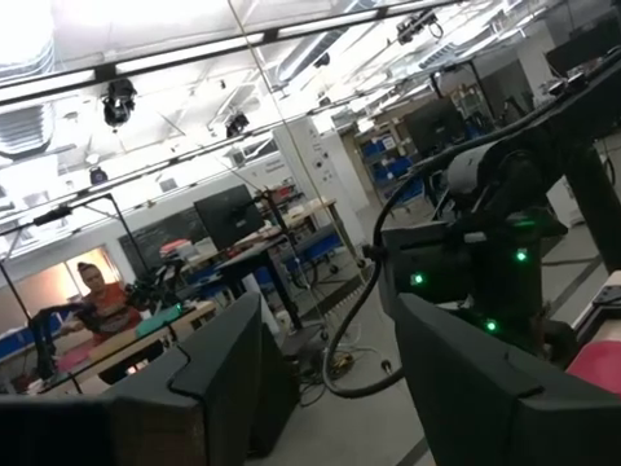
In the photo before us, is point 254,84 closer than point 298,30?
No

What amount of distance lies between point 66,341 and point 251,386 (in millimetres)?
3453

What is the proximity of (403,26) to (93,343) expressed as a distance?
4.78 meters

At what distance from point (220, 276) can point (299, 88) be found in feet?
10.09

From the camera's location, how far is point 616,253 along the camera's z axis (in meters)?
1.75

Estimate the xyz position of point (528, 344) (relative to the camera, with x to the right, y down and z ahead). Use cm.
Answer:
(17.2, 8.9, 33.7)

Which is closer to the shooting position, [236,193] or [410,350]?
[410,350]

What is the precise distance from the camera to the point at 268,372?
2562 mm

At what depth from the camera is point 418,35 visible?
206.24 inches

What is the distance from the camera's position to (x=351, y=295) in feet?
13.49

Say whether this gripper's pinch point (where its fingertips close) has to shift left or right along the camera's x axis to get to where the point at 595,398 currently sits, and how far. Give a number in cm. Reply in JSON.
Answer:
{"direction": "right", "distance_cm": 3.4}

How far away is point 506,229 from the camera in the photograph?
33.1 cm

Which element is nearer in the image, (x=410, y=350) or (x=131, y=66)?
(x=410, y=350)

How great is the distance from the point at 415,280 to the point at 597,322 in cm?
51.4

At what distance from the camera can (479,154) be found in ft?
1.11

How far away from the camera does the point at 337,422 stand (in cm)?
233.5

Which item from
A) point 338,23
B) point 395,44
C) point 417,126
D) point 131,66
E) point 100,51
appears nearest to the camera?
point 131,66

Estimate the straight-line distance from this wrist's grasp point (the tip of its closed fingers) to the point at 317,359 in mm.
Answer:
3193

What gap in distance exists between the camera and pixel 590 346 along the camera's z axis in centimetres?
53.6

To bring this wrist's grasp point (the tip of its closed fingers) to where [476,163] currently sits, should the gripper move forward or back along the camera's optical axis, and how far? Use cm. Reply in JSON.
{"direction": "forward", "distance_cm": 22.5}

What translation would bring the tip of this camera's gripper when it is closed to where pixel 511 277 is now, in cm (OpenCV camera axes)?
(15.0, 1.5, 22.0)

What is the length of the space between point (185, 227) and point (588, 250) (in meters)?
3.96

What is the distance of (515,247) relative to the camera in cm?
32.8

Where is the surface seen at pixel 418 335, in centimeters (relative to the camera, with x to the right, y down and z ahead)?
(2.3, 2.2, 9.1)

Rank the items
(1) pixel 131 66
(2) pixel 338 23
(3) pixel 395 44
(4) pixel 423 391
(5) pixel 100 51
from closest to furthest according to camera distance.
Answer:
(4) pixel 423 391 < (1) pixel 131 66 < (5) pixel 100 51 < (2) pixel 338 23 < (3) pixel 395 44

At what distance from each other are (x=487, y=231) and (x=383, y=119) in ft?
18.29

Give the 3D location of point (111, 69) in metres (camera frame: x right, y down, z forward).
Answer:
(-1.319, -1.086, 2.714)
